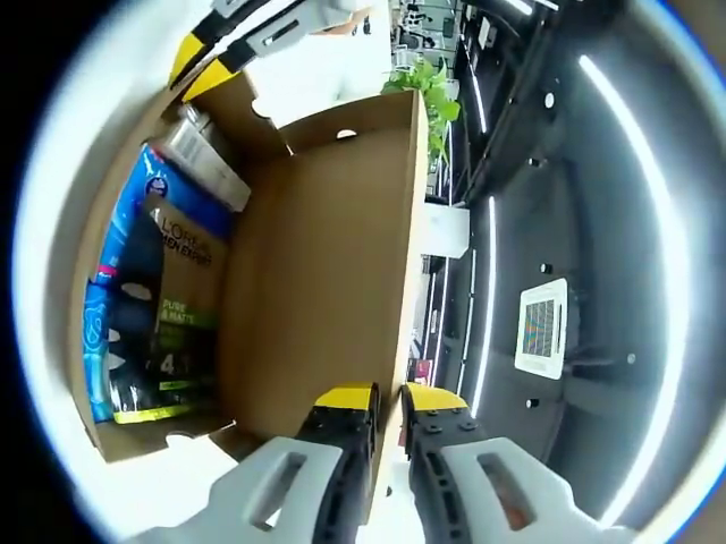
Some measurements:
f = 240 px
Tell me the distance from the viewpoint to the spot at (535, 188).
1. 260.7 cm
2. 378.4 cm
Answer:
1.
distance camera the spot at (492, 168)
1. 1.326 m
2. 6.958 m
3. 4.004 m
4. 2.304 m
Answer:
3.
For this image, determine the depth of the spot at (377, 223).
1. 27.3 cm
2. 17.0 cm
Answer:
2.
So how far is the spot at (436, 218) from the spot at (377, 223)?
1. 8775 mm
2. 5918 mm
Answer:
2.
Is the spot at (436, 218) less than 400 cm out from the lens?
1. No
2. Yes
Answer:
1.
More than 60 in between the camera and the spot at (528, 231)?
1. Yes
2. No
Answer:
1.
